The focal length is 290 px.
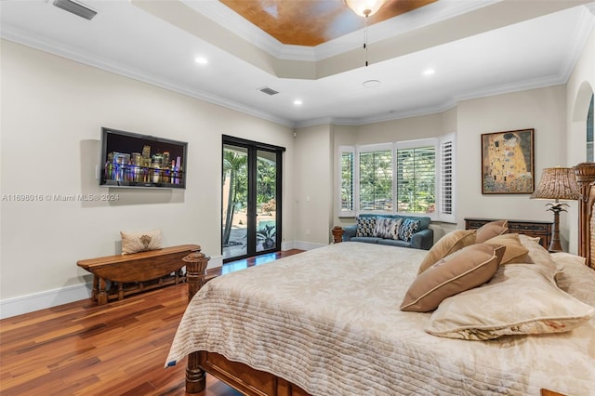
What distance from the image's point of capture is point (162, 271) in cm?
376

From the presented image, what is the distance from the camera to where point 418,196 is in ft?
18.5

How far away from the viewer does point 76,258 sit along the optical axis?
132 inches

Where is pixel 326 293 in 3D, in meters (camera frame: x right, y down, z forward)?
(0.16, 0.52, 1.59)

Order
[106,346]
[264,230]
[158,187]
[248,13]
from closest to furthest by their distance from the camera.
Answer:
1. [106,346]
2. [248,13]
3. [158,187]
4. [264,230]

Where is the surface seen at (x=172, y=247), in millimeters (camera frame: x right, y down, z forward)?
(-1787, 711, 4156)

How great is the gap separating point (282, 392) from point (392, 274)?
3.30ft

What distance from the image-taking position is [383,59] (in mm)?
3604

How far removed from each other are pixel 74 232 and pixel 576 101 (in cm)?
605

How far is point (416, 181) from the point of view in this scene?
18.6 feet

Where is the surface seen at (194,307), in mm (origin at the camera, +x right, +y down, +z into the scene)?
(-628, 668, 1778)

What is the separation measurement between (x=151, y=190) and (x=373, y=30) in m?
3.59

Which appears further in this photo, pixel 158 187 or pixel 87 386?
pixel 158 187

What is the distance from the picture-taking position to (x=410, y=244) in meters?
4.80

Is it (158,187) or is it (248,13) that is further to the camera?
(158,187)

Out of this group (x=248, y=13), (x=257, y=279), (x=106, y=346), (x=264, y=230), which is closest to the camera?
(x=257, y=279)

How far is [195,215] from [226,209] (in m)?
0.77

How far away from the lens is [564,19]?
2.75 metres

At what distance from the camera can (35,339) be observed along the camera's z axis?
2473 mm

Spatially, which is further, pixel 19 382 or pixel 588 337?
pixel 19 382

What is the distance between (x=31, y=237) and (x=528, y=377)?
4.11m

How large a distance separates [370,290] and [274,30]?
334cm

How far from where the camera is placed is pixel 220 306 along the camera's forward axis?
1.69 m
